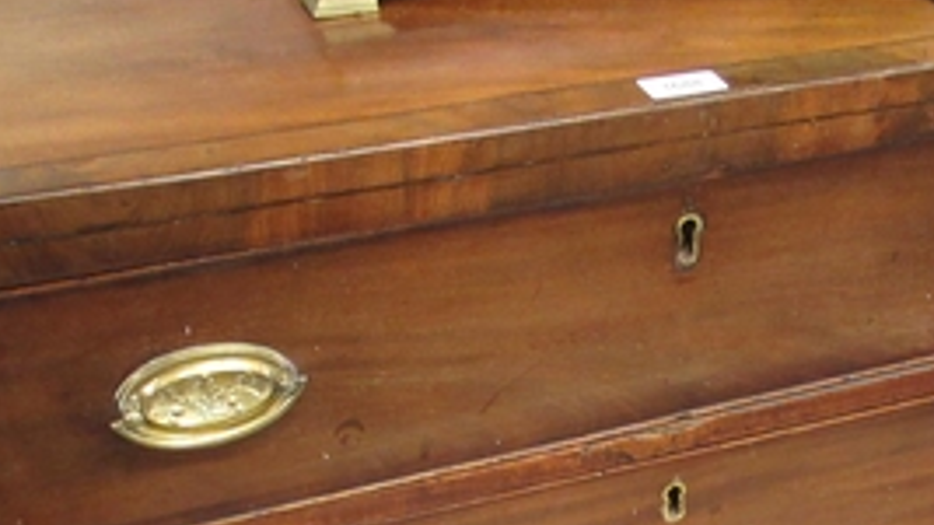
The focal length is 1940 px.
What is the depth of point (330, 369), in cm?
109.2
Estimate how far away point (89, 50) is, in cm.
109.2
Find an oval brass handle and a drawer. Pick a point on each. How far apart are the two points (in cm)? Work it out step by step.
Oval brass handle: at (204, 397), depth ≈ 107.3 cm
Drawer: at (533, 320), depth ≈ 112.5 cm
Gap in the image plane ≈ 18.8 cm
Depth gap = 112.5 - 107.3 = 5.2 cm
Straight-line distance = √(gap in the image plane² + depth gap²) = √(18.8² + 5.2²) = 19.5 cm
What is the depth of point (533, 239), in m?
1.097
